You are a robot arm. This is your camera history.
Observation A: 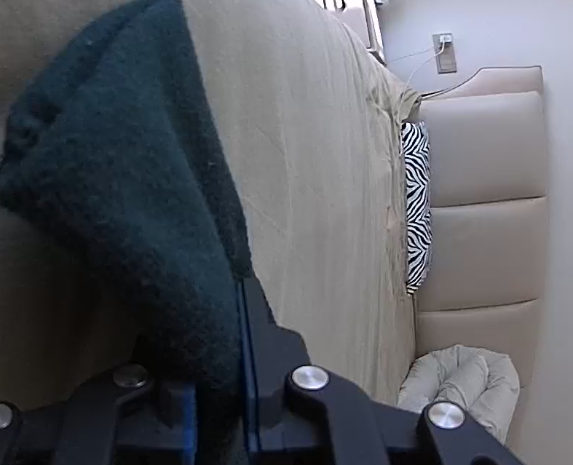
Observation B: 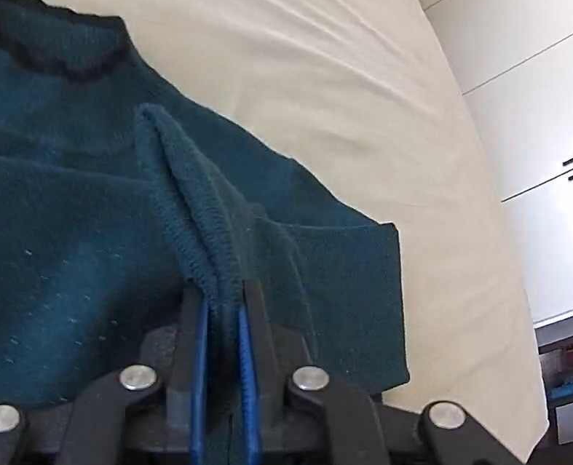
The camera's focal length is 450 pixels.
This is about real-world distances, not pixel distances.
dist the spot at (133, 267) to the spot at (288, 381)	144 mm
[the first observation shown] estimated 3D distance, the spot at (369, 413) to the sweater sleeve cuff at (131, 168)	65 mm
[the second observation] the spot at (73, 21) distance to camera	221 mm
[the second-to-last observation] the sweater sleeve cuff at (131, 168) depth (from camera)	84 mm
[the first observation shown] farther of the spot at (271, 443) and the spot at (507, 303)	the spot at (507, 303)
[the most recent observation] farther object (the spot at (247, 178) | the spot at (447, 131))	the spot at (447, 131)
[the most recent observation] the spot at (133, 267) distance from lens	205 mm
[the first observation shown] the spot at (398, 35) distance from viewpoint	1804 mm
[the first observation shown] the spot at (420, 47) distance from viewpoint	1794 mm
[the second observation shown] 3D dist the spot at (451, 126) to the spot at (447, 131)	52 mm
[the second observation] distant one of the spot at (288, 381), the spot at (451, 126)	the spot at (451, 126)
